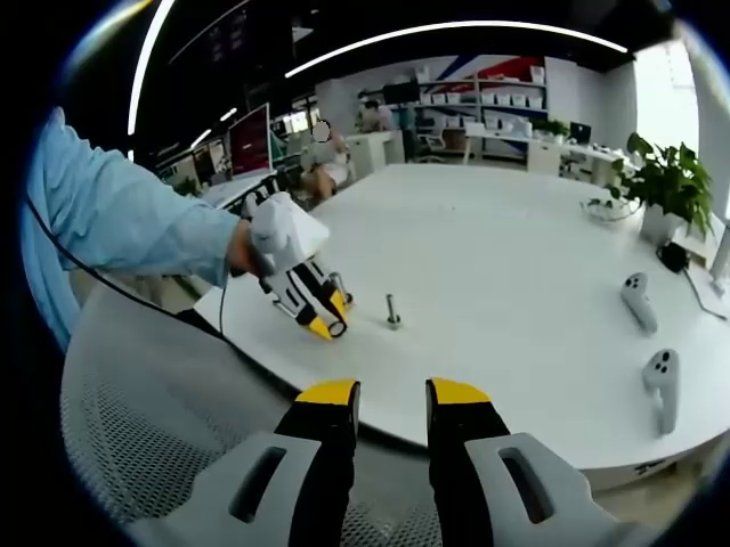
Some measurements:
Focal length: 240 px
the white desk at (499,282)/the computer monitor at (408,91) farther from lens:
the computer monitor
